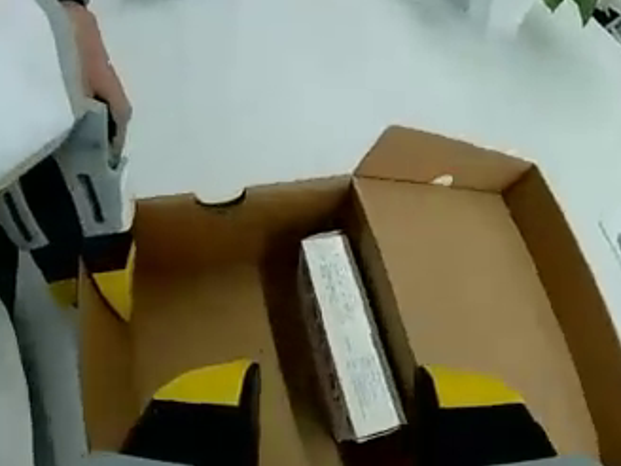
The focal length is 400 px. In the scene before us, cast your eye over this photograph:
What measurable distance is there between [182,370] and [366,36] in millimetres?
440

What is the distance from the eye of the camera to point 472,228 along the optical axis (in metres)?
0.253

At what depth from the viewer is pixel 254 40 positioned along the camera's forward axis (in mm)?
430

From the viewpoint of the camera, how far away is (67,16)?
0.345 ft

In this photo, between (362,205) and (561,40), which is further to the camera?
(561,40)

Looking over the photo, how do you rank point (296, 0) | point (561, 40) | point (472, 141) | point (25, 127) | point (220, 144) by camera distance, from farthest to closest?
point (561, 40) → point (296, 0) → point (472, 141) → point (220, 144) → point (25, 127)

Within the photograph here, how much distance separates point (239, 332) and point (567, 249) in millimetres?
238

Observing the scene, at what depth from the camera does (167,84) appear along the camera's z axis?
37.2 centimetres

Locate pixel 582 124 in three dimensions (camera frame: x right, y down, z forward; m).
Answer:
(0.393, -0.148, 0.465)

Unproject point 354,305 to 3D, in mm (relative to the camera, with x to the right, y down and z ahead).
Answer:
(24, 40, 213)

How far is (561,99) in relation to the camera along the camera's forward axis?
0.489 meters

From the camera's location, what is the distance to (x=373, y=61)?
17.41 inches

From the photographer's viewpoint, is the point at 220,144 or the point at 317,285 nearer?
the point at 317,285

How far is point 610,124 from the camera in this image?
1.603 ft

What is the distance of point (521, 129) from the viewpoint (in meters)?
0.426

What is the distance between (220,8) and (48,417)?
1.623ft

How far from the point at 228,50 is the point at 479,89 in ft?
1.036

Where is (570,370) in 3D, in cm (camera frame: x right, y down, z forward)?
(18.2, 10.3, 22.9)

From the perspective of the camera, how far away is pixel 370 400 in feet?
0.614

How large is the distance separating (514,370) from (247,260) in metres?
0.188

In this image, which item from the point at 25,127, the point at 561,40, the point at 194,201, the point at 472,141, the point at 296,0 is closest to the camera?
the point at 25,127

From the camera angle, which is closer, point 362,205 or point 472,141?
point 362,205

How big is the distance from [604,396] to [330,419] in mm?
192
